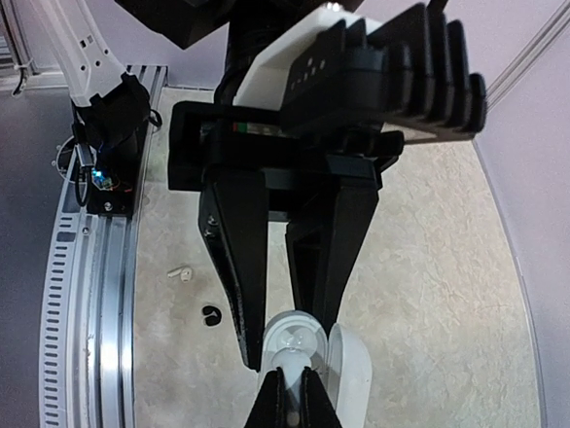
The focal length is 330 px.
Between the case at x=353, y=384 and the white earbud at x=177, y=271, the object deeper in the scene is the white earbud.
Measured from the camera, the farther of the point at x=405, y=245 and the point at x=310, y=372 is the point at x=405, y=245.
The point at x=301, y=372 is at a depth of 8.9 cm.
Comparing the point at x=173, y=166 with the point at x=195, y=50, the object at greater depth is the point at x=195, y=50.
